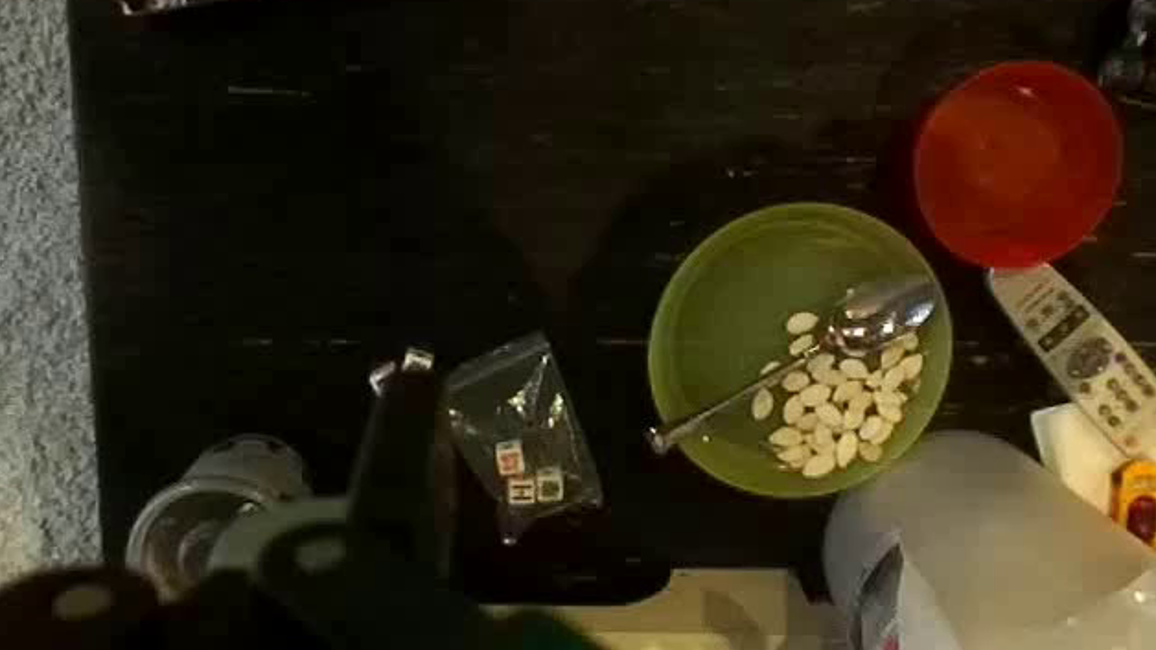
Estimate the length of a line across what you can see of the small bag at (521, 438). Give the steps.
Real size ≈ 11.1 cm
Edges: (486, 356), (555, 515)
Apparent size = sqrt((555 - 486)^2 + (515 - 356)^2) = 173 px
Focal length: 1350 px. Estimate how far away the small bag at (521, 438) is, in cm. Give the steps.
Depth = focal length * real size / apparent size = 1350 * 11.1 / 173 = 86.6 cm
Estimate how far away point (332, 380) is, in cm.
83.3
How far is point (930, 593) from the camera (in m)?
0.665
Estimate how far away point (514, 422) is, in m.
0.835
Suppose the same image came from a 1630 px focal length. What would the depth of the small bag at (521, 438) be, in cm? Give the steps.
Depth = focal length * real size / apparent size = 1630 * 11.1 / 173 = 104.6 cm
